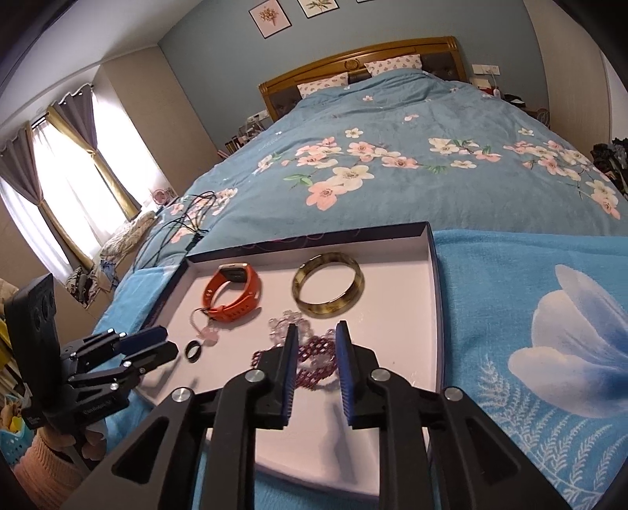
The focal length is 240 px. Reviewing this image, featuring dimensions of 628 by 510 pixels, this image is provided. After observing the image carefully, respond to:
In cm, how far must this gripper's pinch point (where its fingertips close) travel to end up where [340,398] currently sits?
4.8

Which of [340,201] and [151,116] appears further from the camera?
[151,116]

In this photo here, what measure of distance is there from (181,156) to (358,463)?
2.809m

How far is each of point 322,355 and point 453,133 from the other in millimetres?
771

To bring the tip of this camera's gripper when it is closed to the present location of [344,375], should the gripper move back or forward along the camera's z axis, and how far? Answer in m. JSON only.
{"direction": "back", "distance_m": 0.048}

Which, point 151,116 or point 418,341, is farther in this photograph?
point 151,116

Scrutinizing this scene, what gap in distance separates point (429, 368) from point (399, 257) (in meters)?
0.098

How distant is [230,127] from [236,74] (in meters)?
0.662

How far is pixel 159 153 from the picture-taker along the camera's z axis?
72.47 inches

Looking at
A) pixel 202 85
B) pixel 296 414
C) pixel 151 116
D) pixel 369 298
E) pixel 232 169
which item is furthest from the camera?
pixel 202 85

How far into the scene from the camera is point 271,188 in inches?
20.26

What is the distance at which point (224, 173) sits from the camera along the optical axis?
104.4 cm

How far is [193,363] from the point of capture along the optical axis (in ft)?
0.664

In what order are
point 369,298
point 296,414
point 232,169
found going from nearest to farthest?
point 296,414 < point 369,298 < point 232,169

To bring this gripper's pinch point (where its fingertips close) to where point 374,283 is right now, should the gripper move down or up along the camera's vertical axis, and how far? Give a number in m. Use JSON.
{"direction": "up", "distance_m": 0.027}

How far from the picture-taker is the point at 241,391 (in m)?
0.066

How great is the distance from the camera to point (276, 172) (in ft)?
1.858

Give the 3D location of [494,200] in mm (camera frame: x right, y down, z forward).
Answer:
(293, -116, 301)

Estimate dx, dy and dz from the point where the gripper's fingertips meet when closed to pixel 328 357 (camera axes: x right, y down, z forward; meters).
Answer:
(0.008, 0.018, 0.019)

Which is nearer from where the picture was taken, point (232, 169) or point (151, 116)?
point (232, 169)

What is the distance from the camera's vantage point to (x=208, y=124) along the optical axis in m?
2.261

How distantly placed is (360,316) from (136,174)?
108.83 inches

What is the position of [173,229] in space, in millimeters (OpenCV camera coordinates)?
(-547, -162, 804)

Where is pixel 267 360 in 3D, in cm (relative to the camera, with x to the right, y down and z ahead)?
(-1.9, 3.4, 8.8)

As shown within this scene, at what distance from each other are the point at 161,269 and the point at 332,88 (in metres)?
1.818

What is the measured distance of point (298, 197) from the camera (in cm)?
45.8

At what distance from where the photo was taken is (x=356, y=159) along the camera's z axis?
52.0cm
